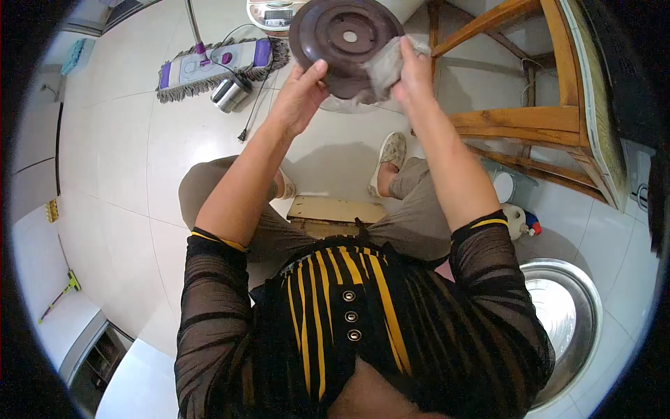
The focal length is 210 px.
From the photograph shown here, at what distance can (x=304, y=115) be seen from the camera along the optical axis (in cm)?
29.2

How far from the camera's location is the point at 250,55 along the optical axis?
1.845 ft

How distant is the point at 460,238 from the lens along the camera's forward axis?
0.953 ft

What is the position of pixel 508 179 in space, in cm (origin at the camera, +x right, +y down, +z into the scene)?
(69.3, -10.2, 67.2)

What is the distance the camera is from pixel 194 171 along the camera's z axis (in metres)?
0.316

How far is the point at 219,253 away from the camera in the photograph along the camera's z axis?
0.837ft

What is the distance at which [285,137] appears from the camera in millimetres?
281

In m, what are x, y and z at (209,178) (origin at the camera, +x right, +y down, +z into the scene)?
(-0.232, -0.047, 0.329)

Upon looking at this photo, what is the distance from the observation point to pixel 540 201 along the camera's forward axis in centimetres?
69.0

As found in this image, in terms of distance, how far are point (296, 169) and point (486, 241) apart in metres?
0.652

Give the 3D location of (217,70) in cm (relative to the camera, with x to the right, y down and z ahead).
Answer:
(-44.0, -48.5, 56.4)

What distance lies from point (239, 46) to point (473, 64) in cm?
91.7

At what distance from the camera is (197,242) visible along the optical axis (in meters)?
0.250

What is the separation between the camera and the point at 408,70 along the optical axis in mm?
254
